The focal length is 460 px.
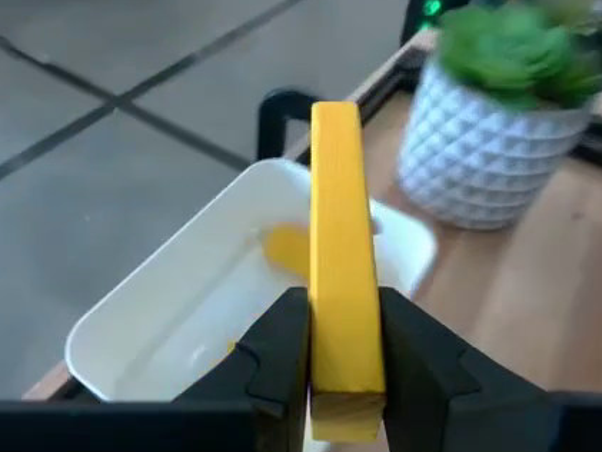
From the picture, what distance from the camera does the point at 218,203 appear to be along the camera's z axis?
1.014 ft

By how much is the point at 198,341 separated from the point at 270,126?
254 millimetres

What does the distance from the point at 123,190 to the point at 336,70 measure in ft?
4.083

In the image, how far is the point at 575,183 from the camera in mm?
479

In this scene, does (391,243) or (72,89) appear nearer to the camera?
(391,243)

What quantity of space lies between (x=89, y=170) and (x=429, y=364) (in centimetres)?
183.7

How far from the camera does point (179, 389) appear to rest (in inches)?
11.78

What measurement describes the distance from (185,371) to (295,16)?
2765 mm

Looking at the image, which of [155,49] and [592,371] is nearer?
[592,371]

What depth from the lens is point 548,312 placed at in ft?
1.201

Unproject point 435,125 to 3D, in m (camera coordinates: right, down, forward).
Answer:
(0.108, -0.081, 0.374)

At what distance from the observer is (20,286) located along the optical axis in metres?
1.348

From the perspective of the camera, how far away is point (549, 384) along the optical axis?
0.324m

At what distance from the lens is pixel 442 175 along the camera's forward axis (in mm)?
391

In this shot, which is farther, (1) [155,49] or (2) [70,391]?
(1) [155,49]

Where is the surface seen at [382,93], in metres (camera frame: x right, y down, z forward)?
(0.093, -0.152, 0.533)

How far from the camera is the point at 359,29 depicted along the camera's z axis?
105.27 inches
